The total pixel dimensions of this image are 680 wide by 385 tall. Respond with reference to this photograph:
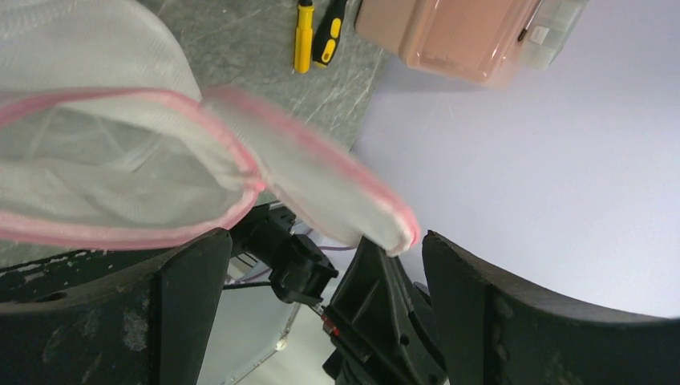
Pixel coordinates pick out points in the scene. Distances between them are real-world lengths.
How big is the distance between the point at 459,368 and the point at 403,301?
0.147 meters

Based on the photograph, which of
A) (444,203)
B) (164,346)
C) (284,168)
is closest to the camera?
(164,346)

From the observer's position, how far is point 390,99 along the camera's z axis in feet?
2.343

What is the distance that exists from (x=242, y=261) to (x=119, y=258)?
0.231 meters

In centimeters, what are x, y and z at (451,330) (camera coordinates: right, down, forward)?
(3.6, 4.3, 10.9)

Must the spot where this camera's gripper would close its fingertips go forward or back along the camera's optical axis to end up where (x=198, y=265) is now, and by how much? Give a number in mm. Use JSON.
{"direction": "back", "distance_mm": 34}

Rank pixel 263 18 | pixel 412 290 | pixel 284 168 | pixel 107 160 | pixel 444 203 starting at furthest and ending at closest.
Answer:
pixel 444 203 → pixel 263 18 → pixel 107 160 → pixel 412 290 → pixel 284 168

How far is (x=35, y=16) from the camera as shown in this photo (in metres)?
0.217

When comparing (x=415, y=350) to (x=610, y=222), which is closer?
(x=415, y=350)

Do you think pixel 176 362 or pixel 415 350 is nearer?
pixel 176 362

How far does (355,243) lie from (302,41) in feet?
0.936

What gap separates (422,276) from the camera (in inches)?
29.19

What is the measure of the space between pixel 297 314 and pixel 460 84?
757 millimetres

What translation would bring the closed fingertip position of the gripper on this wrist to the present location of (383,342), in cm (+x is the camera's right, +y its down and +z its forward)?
(3.9, 9.2, 10.7)

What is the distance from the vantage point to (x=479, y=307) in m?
0.088

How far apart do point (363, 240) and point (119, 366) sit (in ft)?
0.572

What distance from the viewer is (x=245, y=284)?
62.4 centimetres

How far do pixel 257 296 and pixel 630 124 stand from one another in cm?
72.2

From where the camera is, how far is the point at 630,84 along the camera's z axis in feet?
1.714

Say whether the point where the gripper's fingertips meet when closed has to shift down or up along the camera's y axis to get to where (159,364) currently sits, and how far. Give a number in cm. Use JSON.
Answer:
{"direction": "down", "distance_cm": 2.8}

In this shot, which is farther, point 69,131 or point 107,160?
point 107,160

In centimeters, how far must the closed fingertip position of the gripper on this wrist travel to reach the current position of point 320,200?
8.0

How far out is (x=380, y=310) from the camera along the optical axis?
256 millimetres

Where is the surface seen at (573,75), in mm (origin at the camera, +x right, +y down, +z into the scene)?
(381, -193, 555)

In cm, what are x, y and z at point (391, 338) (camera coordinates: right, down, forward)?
(3.8, 10.5, 25.2)

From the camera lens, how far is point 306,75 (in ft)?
1.574

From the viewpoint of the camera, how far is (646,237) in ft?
1.780
